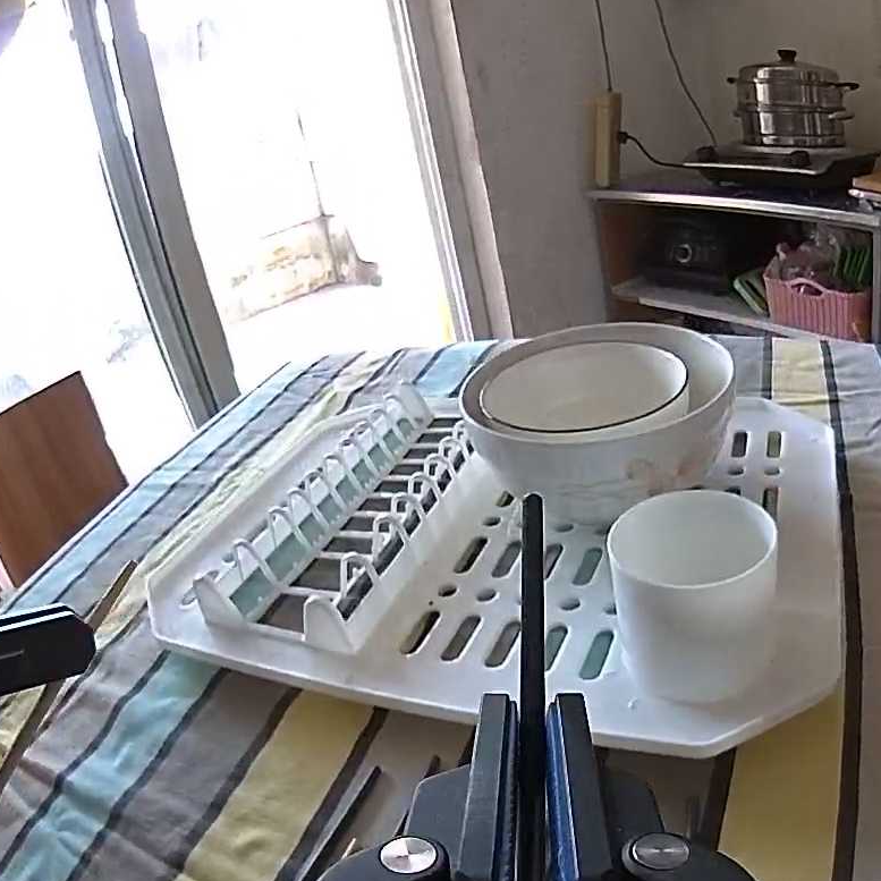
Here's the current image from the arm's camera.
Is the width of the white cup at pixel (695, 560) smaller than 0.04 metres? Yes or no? no
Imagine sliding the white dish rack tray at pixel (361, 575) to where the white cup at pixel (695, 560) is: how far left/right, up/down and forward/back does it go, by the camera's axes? 0.165 metres to the right, 0.011 metres up, 0.095 metres back
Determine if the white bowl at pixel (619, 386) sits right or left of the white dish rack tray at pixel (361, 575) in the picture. right
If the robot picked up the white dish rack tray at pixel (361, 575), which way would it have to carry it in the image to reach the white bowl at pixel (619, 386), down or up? up
